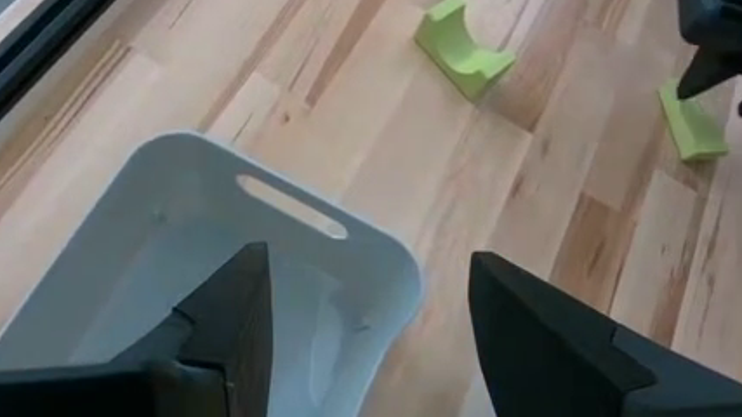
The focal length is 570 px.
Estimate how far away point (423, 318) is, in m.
0.321
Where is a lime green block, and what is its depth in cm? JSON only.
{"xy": [475, 65], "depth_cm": 36.8}
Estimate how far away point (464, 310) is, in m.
0.328
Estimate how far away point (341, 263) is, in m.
0.289
